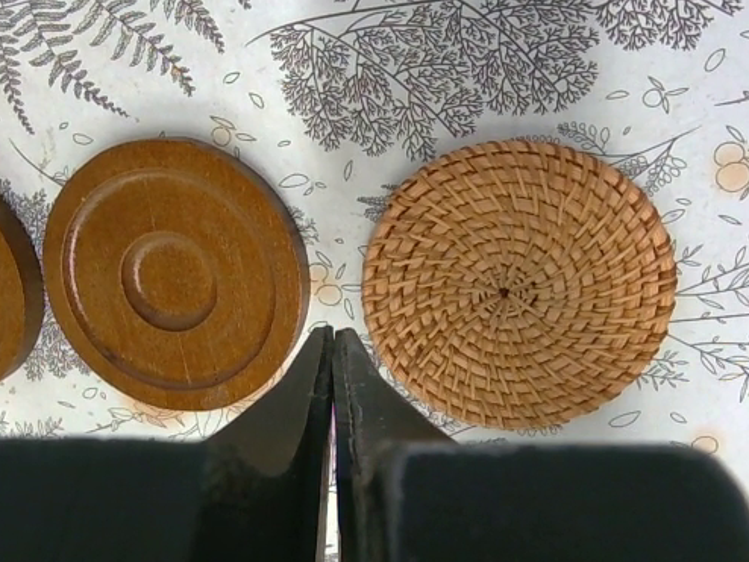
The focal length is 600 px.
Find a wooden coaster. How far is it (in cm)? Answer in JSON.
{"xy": [175, 261], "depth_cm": 23.3}
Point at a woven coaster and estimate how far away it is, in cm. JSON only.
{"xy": [519, 274], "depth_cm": 20.7}
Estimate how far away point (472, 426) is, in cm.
23.1
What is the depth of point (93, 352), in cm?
24.5
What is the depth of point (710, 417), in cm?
21.1
